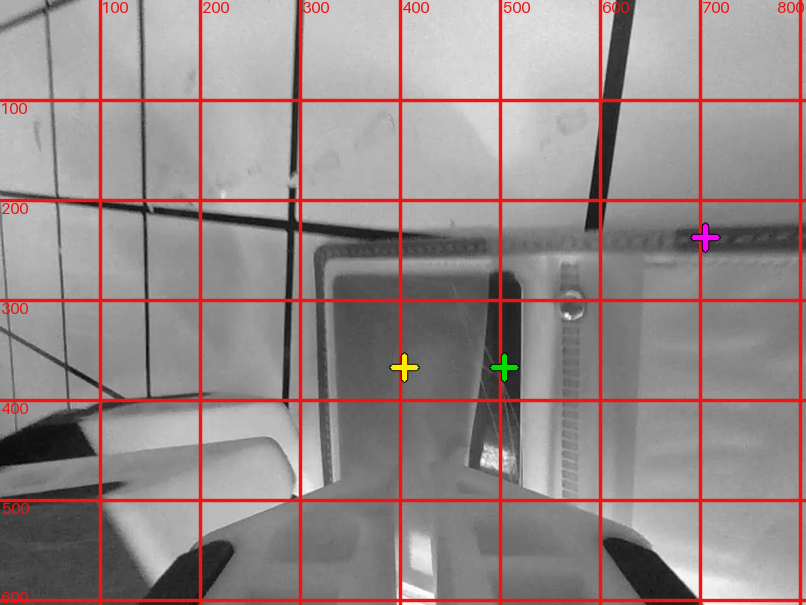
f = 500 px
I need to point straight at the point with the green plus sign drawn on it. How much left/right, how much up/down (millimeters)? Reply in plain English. Lining the jaws up with the point with the green plus sign drawn on it requires a translation of 23 mm to the right and 4 mm up.
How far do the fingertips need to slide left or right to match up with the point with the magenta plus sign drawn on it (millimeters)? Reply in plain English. The horizontal offset in the image from the tool tip to the point with the magenta plus sign drawn on it is 58 mm to the right.
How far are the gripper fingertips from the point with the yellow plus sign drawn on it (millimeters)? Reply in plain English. The Euclidean distance from the gripper fingertips to the point with the yellow plus sign drawn on it is 53 mm.
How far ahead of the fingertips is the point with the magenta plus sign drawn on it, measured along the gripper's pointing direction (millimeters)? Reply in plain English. Along the tool axis, the point with the magenta plus sign drawn on it sits beyond the tool tip by 26 mm.
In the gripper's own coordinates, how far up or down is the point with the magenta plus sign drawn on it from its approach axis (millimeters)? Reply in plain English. In the gripper's frame, the point with the magenta plus sign drawn on it sits relative to its pointing line, up or down, at 41 mm up.
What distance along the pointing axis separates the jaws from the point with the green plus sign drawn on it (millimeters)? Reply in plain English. Depth-wise, along the approach, the point with the green plus sign drawn on it lies in front of the fingers by 36 mm.
